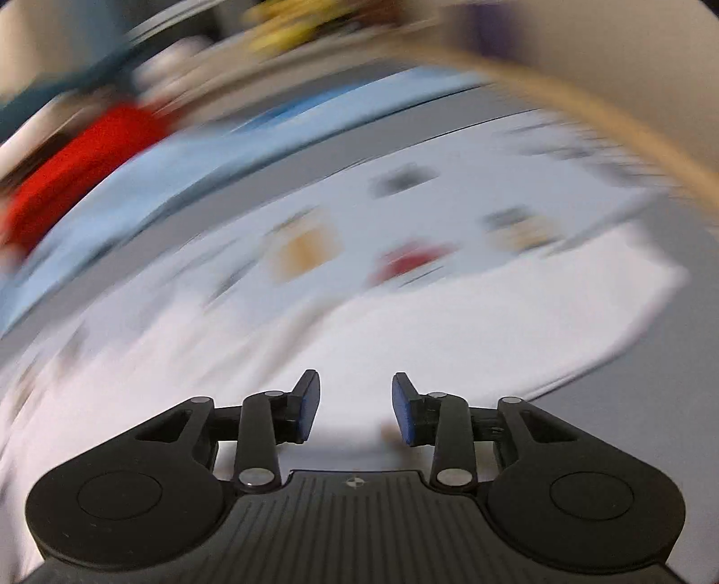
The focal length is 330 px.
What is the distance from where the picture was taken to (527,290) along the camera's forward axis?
240mm

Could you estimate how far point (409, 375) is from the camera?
8.82 inches

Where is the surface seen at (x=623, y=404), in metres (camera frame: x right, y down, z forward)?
(0.173, 0.066, 0.160)

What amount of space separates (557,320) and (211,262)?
37.9cm

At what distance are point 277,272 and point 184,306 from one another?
122mm

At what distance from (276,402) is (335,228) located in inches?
11.15

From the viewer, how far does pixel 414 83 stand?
60.2cm

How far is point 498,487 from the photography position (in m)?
0.052

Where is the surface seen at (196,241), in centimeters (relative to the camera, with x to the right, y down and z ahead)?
(-23.7, -9.1, 43.4)

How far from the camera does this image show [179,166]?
20.29 inches

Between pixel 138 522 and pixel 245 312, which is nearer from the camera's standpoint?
pixel 138 522

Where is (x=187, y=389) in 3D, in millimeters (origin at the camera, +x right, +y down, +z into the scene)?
(-156, 77, 266)

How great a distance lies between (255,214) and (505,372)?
0.369 metres

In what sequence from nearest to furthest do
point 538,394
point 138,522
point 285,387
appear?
point 138,522, point 538,394, point 285,387

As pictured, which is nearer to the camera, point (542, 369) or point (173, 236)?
point (542, 369)

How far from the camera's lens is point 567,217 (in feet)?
0.908

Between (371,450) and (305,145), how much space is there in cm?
52.9

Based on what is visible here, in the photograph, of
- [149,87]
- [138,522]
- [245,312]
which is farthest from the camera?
[149,87]

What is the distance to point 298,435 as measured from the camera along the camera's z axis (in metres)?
0.094

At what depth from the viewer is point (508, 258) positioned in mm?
266

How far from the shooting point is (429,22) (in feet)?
2.948

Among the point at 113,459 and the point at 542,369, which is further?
the point at 542,369

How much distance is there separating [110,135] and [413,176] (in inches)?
25.55
